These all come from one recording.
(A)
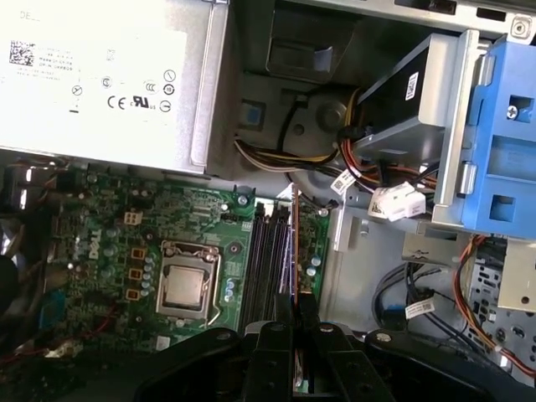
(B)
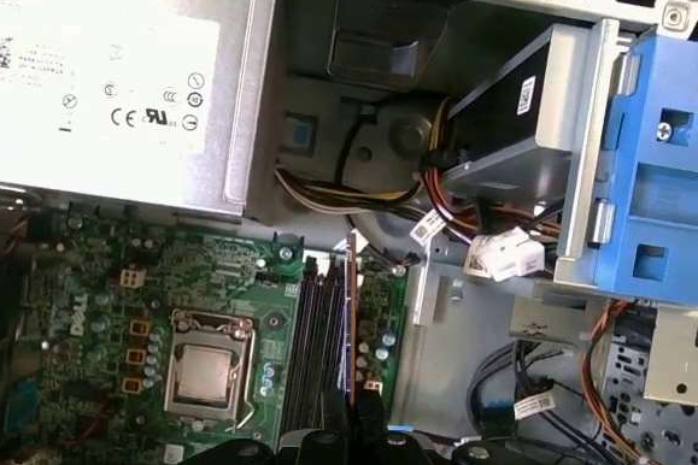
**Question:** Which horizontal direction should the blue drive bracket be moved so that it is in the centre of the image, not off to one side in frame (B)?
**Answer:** Left

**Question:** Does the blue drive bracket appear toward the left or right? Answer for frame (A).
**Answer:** Right

